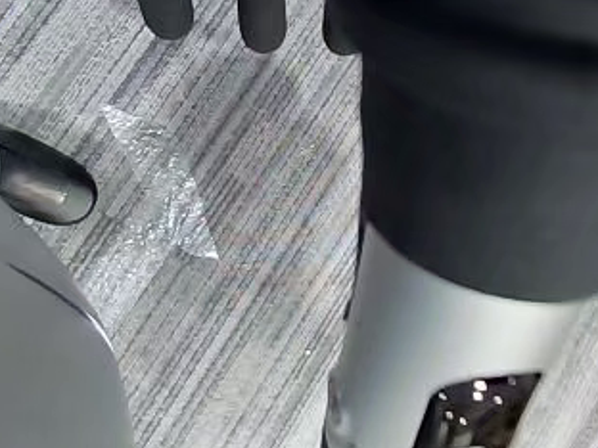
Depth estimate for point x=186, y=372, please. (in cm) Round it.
64
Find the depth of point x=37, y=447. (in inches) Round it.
6
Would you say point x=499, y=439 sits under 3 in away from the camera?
nope
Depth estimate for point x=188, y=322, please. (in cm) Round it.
64
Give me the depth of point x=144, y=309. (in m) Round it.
0.62
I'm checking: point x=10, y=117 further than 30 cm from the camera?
yep
